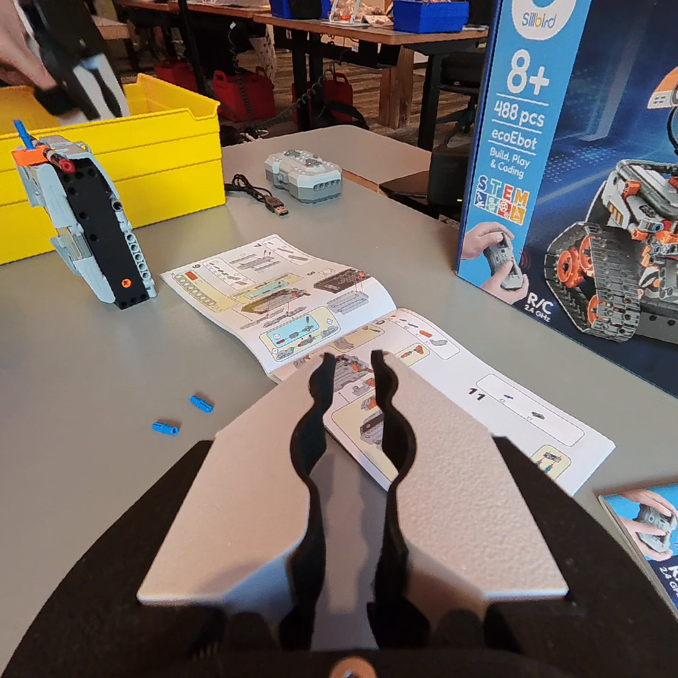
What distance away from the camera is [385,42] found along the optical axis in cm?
200.4

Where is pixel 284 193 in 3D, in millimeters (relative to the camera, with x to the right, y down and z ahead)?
(-67, -175, 562)

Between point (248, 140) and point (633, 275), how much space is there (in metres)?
3.407

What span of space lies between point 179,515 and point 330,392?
6.3 centimetres

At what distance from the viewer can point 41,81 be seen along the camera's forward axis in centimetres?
44.6

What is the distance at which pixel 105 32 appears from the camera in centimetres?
136.9

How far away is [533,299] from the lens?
0.330m

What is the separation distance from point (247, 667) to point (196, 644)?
1.1cm

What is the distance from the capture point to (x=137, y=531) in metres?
0.072

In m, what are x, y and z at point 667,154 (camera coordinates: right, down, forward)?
(0.174, -0.094, 0.227)

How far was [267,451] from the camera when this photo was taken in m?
0.090

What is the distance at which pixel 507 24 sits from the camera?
0.279 metres

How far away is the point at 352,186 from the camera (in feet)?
1.903

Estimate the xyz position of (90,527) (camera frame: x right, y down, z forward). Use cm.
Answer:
(-12.4, 9.6, 20.5)

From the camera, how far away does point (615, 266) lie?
26.8 centimetres
